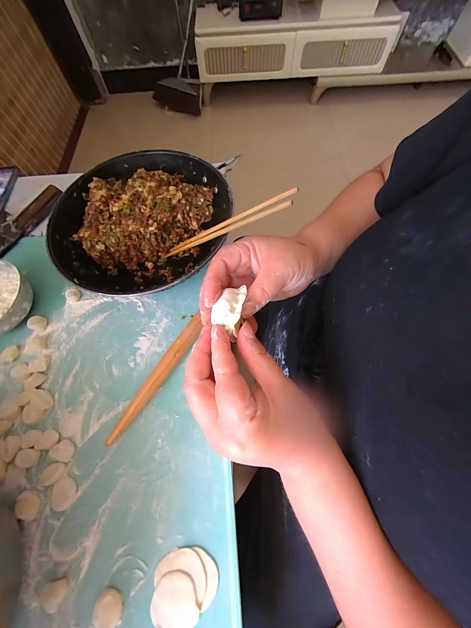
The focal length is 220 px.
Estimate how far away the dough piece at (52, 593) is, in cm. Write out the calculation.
Edges: (65, 577), (46, 611)
Real size ≈ 4.8 cm
Apparent size = √((65 - 46)² + (611 - 577)²) = 39 px
Distance from the camera = focal length × real size / apparent size = 220 × 4.8 / 39 = 27.1 cm
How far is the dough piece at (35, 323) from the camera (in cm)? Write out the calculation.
Edges: (26, 324), (47, 324)
Real size ≈ 3.8 cm
Apparent size = 47 - 26 = 21 px
Distance from the camera = focal length × real size / apparent size = 220 × 3.8 / 21 = 39.8 cm
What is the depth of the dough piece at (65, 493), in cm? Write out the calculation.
Edges: (64, 476), (64, 510)
Real size ≈ 4.8 cm
Apparent size = 510 - 476 = 34 px
Distance from the camera = focal length × real size / apparent size = 220 × 4.8 / 34 = 31.1 cm
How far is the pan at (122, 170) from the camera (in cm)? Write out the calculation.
Edges: (50, 214), (231, 214)
Real size ≈ 34.2 cm
Apparent size = 231 - 50 = 181 px
Distance from the camera = focal length × real size / apparent size = 220 × 34.2 / 181 = 41.6 cm
